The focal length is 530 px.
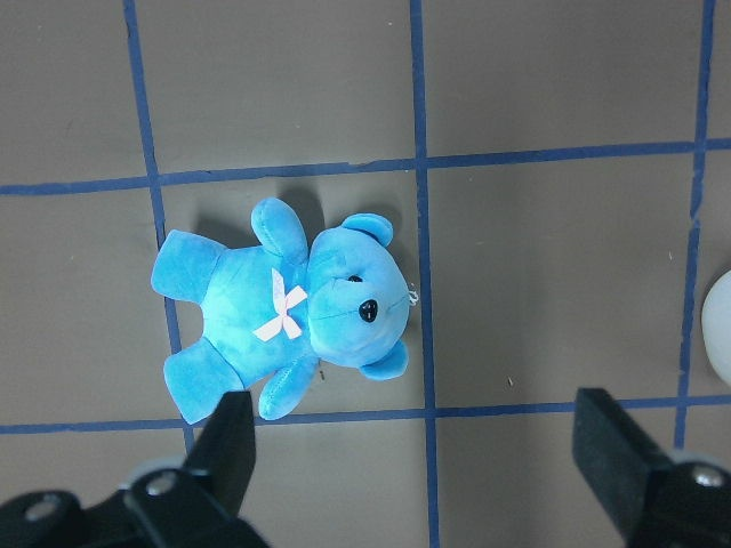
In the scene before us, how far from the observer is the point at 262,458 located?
500mm

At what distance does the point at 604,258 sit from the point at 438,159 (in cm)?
17.3

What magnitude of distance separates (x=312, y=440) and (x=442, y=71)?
1.151 ft

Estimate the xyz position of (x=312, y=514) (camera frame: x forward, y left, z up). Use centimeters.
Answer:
(50.7, 5.6, -23.2)

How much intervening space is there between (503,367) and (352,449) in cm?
16.0

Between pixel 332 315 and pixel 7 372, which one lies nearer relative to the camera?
pixel 332 315

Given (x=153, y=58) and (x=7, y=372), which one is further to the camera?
(x=7, y=372)

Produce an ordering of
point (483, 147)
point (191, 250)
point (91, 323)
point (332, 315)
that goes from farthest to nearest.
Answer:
point (91, 323) > point (483, 147) > point (191, 250) > point (332, 315)

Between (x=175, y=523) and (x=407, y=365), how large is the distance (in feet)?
1.320

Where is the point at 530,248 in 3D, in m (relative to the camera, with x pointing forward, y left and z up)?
(0.468, -0.142, 0.022)

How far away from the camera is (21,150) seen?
46.3 cm

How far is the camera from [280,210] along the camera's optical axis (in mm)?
416

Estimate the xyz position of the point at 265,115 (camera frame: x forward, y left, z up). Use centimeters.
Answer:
(45.4, 9.0, 13.5)

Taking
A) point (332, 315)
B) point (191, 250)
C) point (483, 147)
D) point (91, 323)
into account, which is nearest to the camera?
point (332, 315)

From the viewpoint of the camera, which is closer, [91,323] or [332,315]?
[332,315]

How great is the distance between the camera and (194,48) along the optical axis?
0.447m

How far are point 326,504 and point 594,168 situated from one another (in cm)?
39.4

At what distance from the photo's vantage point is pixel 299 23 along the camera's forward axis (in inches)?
17.39

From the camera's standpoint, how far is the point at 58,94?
17.91 inches

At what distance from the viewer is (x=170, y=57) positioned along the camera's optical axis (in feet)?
1.471

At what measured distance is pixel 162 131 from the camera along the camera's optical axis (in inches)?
18.02

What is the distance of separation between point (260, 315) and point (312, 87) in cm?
19.8

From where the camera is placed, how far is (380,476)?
500 mm
